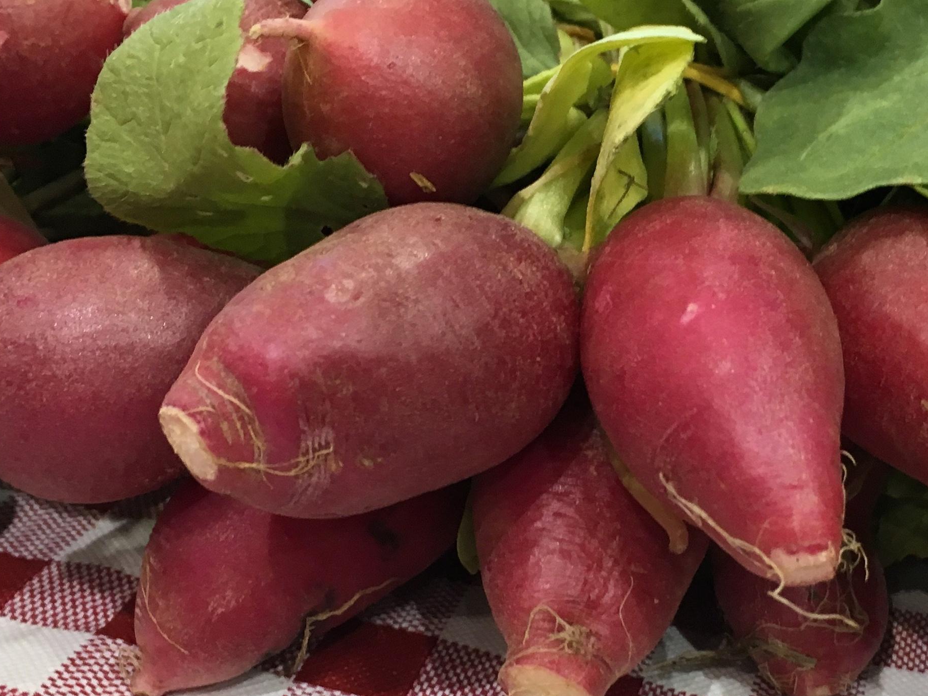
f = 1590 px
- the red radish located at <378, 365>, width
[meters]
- 0.042 metres.
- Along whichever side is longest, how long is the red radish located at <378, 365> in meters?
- 0.066 metres.
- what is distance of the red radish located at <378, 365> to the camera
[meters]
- 0.243 metres.
